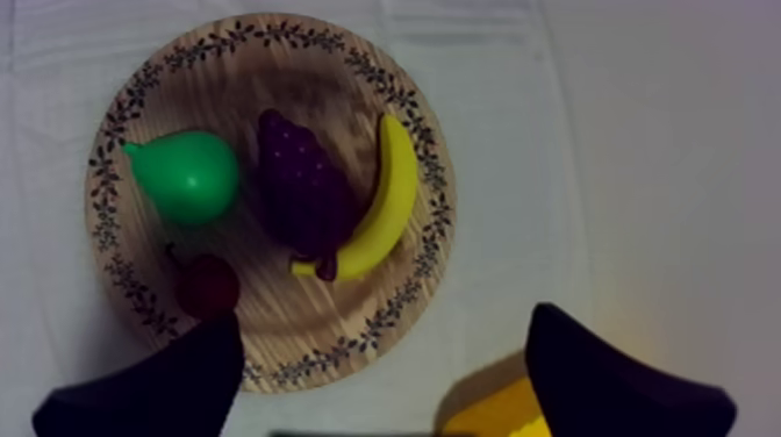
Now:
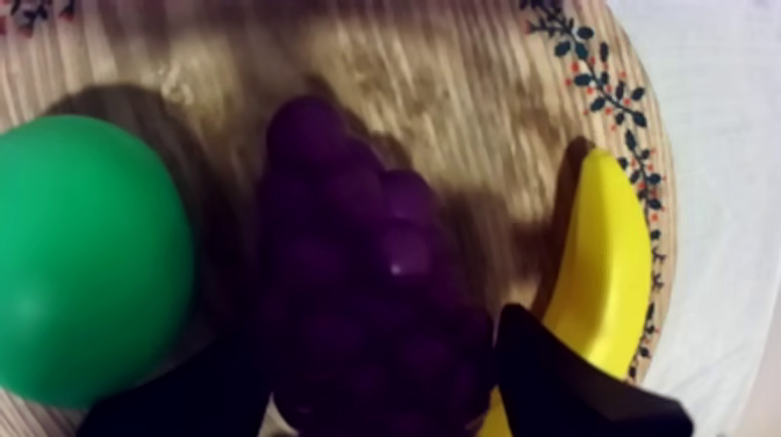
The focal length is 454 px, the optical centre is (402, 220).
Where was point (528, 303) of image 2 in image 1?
[369, 187]
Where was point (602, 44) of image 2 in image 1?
[390, 75]
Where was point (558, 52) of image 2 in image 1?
[368, 80]
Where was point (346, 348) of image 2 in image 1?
[287, 163]
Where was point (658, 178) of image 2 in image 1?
[429, 129]
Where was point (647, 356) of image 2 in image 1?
[451, 225]
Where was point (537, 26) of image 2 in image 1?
[358, 71]
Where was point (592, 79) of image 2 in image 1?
[385, 89]
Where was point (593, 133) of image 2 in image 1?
[389, 111]
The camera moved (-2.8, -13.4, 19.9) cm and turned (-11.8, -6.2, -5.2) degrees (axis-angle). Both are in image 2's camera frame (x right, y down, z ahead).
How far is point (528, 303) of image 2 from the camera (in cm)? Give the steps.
Same point in image 1: (369, 187)
Lens distortion: small
Without the rotation = (369, 187) rotated by (11.8, 6.2, 5.2) degrees = (426, 90)
Parallax in y = 90 − 303 = -213 px
Pixels from centre = 90 − 220 = -130 px
Depth = (focal length × move down − pixels from centre × move ahead) / parallax = (454 × (-13.4) − (-130) × 19.9) / (-213) = (-6083.6 − (-2587)) / (-213) = -3496.6 / (-213) = 16.4 cm
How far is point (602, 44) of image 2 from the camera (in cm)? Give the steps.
Same point in image 1: (390, 75)
Lens distortion: too large to triangulate
Depth ≈ 13.8 cm
